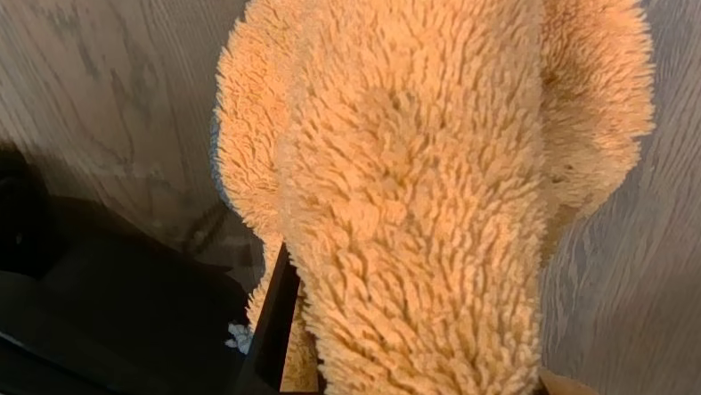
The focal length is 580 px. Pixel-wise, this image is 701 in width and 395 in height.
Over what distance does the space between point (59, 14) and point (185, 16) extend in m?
0.097

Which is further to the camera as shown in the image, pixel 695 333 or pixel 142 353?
pixel 695 333

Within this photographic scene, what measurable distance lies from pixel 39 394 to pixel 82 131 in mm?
244

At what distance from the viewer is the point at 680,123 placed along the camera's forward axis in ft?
1.476

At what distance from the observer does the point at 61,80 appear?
1.506ft

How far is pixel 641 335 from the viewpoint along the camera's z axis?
0.605 meters

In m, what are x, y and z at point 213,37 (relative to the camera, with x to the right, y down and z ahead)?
(-0.102, -0.119, 0.431)

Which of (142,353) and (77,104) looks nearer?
(142,353)

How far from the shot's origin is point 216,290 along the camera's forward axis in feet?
1.775

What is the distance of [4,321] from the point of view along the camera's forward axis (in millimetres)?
335

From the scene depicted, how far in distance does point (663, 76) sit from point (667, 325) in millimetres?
294

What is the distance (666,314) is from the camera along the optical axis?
0.585m

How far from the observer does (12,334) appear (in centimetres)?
33.0

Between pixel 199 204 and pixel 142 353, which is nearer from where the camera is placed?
pixel 142 353

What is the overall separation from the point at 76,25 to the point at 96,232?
0.211m

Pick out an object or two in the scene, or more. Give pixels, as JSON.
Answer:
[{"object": "cloth", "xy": [427, 204]}]

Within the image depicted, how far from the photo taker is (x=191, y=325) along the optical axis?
46.4 centimetres

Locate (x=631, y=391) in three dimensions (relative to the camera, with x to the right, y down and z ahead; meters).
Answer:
(0.330, 0.228, 0.671)
